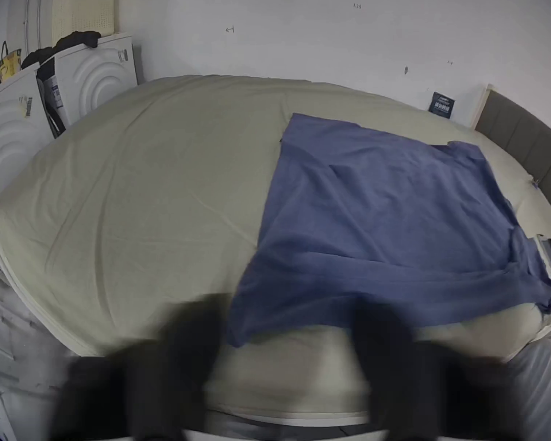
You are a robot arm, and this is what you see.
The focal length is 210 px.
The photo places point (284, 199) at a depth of 0.28 m.
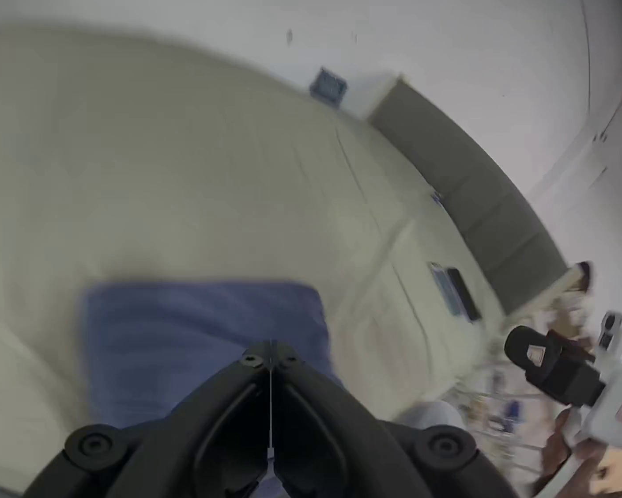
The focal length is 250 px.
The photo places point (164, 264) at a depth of 0.25 m.
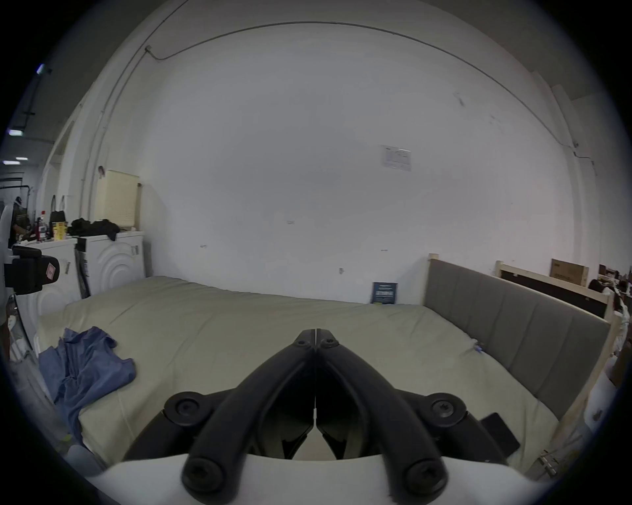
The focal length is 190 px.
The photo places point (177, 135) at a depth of 1.10 m.
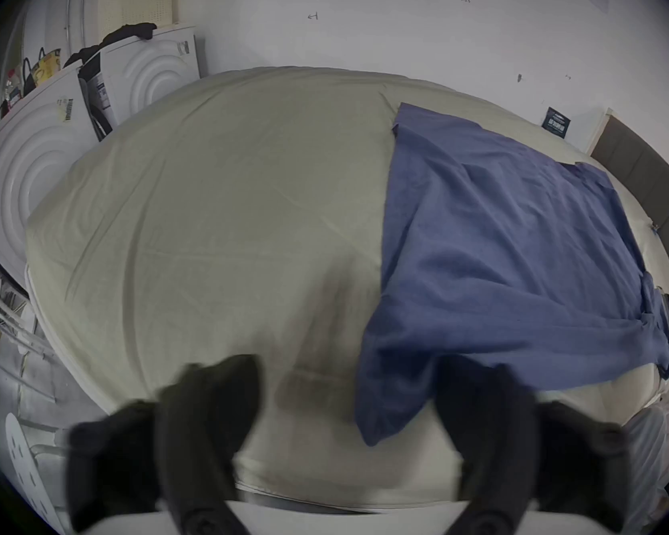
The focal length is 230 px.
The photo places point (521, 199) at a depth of 0.21 m.
